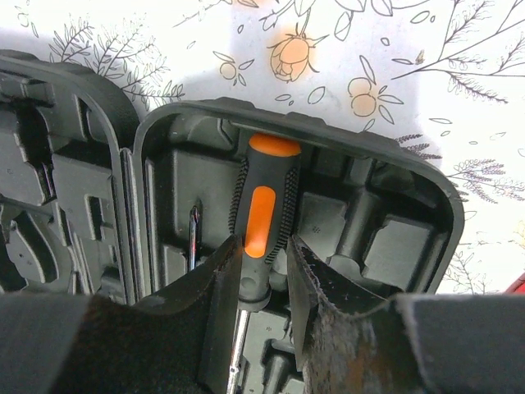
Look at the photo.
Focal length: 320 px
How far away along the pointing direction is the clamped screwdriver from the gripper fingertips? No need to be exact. 8 mm.
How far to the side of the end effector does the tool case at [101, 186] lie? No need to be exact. Left: 85 mm.
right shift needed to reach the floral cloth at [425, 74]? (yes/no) Yes.
